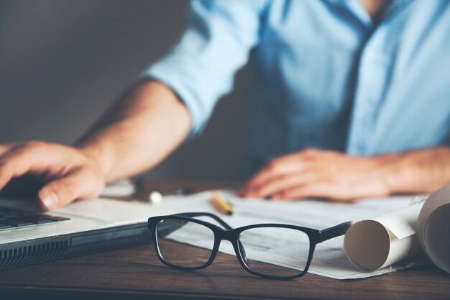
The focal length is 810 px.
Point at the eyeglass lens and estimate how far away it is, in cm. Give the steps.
Location: (275, 250)
Edge pixels: (242, 245), (308, 255)
Span in pixels = sqrt((308 - 242)^2 + (255 - 245)^2) = 67 px
Actual span: about 5.4 cm
Depth = focal length * actual span / span in pixels = 810 * 5.4 / 67 = 65.3 cm
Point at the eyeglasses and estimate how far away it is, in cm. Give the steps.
Location: (240, 242)
Edge pixels: (152, 238), (343, 234)
Span in pixels = sqrt((343 - 152)^2 + (238 - 234)^2) = 191 px
Actual span: about 15.5 cm
Depth = focal length * actual span / span in pixels = 810 * 15.5 / 191 = 65.7 cm
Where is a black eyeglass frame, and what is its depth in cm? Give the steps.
Location: (236, 241)
Edge pixels: (152, 235), (343, 234)
Span in pixels = sqrt((343 - 152)^2 + (235 - 234)^2) = 191 px
Actual span: about 14.5 cm
Depth = focal length * actual span / span in pixels = 810 * 14.5 / 191 = 61.5 cm
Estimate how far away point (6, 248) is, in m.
0.584
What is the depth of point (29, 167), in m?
0.767
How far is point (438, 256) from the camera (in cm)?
59.4
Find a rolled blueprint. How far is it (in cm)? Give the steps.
Location: (383, 239)
Edge pixels: (347, 256), (417, 223)
Span in pixels = sqrt((417 - 347)^2 + (256 - 223)^2) = 77 px
Actual span: about 5.8 cm
Depth = focal length * actual span / span in pixels = 810 * 5.8 / 77 = 61.0 cm
